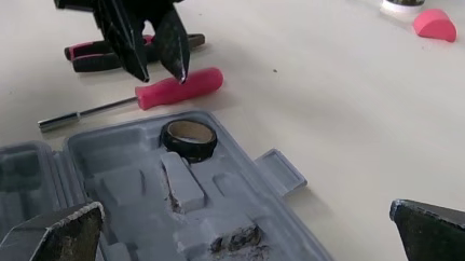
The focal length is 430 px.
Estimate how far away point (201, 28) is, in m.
0.515
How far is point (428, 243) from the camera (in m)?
0.086
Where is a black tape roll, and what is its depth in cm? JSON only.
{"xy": [189, 138], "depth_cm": 32.6}
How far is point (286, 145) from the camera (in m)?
0.338
